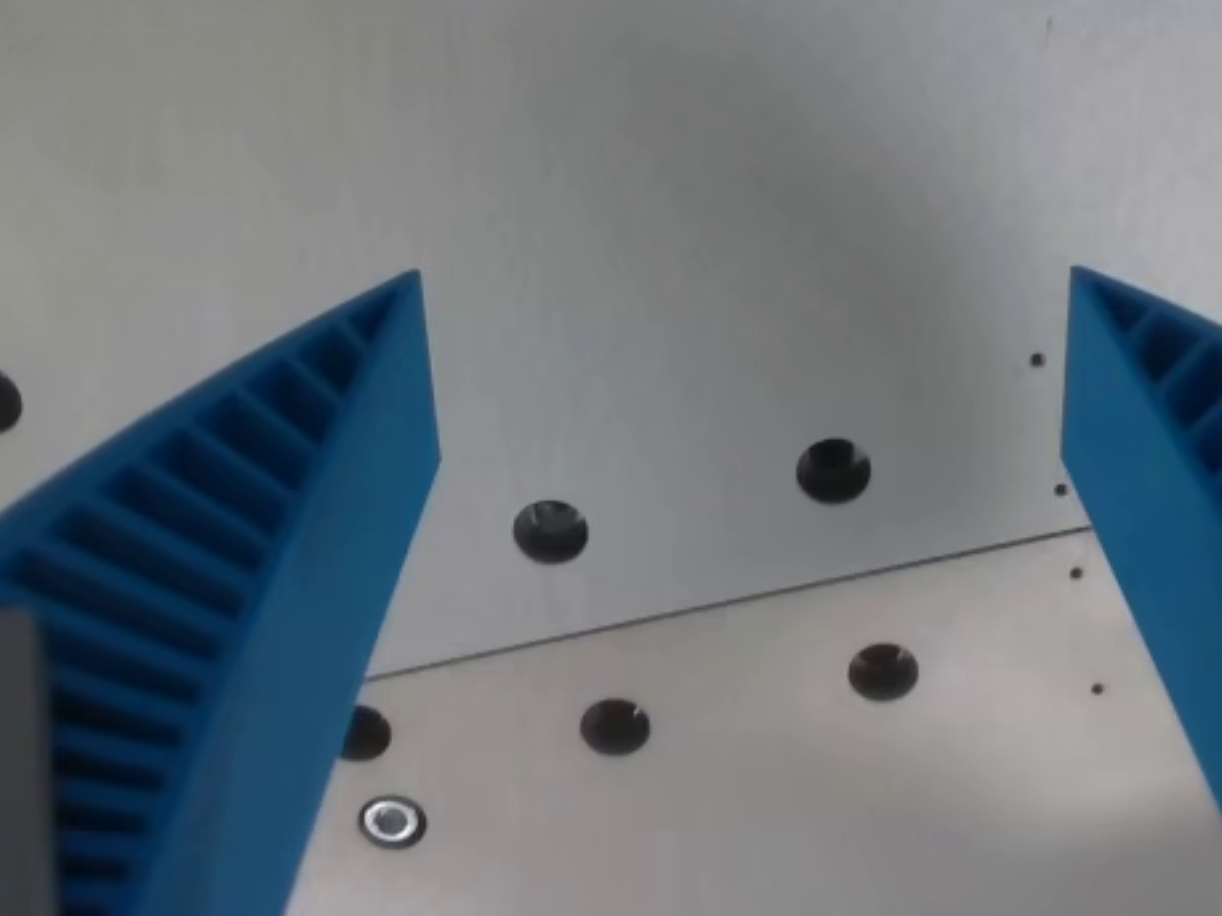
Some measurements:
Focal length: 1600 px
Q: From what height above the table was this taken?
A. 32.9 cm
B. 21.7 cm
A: A
